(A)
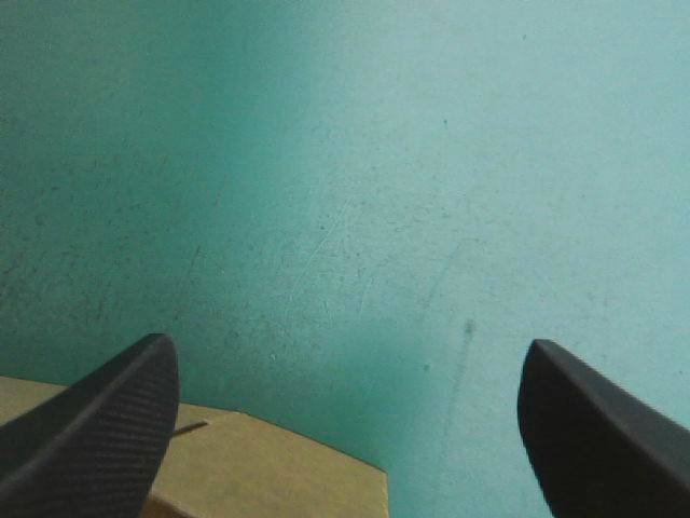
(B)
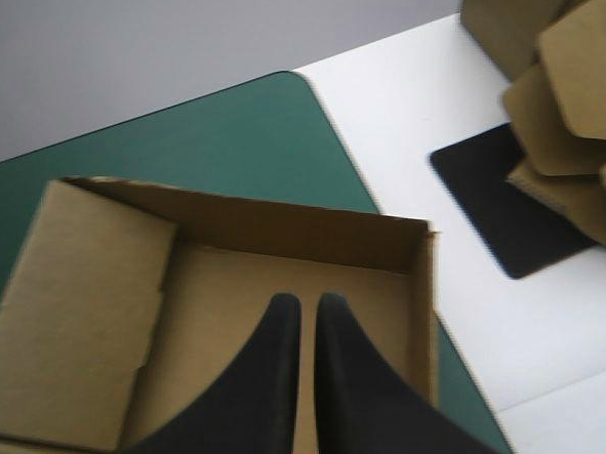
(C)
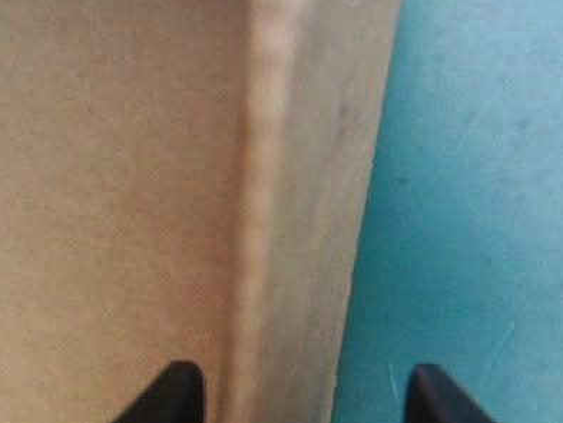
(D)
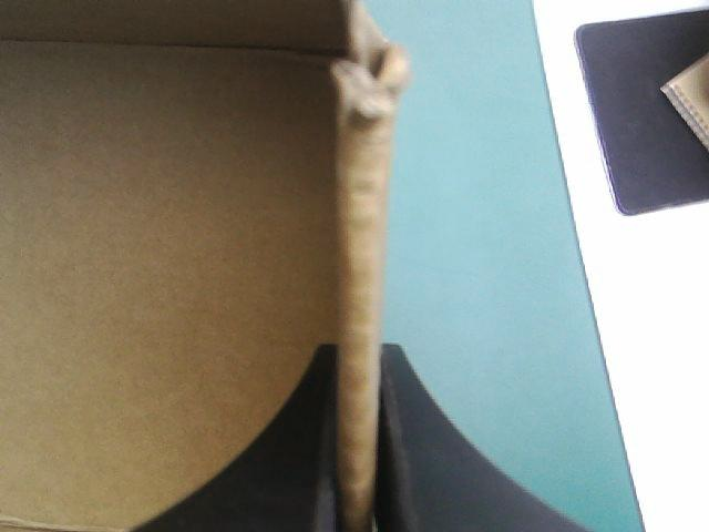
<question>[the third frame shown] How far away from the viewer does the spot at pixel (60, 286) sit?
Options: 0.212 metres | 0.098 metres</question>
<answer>0.212 metres</answer>
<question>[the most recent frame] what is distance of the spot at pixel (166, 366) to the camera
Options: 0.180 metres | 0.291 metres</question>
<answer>0.180 metres</answer>
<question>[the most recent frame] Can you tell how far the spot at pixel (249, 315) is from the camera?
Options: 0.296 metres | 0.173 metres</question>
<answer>0.173 metres</answer>
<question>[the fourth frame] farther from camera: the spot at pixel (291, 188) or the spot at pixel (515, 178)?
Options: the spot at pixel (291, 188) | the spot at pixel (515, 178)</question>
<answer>the spot at pixel (515, 178)</answer>
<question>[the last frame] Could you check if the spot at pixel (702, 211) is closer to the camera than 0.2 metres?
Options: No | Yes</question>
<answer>No</answer>
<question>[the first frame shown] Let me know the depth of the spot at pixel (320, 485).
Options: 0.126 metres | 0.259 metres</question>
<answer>0.259 metres</answer>
